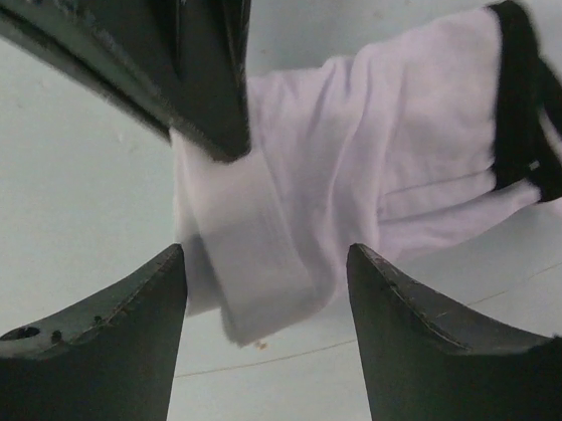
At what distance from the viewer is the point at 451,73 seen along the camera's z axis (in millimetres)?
189

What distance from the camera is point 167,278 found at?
0.384 feet

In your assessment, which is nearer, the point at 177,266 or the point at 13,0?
the point at 13,0

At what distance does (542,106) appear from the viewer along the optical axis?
0.207 metres

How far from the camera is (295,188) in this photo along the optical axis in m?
0.157

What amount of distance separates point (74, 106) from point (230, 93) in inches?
2.88

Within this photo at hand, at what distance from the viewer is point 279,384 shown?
0.193 meters

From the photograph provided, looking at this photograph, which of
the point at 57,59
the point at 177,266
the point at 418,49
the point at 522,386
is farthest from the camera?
the point at 418,49

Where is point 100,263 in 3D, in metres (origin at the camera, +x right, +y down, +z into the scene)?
(-0.071, 0.021, 0.167)

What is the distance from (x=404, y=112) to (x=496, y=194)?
0.064 metres

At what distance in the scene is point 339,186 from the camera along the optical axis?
0.162m

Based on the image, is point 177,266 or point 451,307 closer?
point 451,307

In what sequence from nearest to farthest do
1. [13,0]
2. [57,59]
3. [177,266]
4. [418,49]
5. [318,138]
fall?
[13,0]
[57,59]
[177,266]
[318,138]
[418,49]

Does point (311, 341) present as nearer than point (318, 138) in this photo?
No

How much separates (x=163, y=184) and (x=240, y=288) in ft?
0.194

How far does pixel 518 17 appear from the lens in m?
0.195

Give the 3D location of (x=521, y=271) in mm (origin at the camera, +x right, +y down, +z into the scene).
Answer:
(131, 34, 240)

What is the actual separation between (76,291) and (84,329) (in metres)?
0.100

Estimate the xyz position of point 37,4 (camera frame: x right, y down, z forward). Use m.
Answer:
(-0.046, -0.039, 0.079)

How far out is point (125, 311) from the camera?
87mm

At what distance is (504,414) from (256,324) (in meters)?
0.099

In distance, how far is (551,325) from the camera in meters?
0.248

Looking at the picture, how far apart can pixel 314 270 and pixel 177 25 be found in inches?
3.54
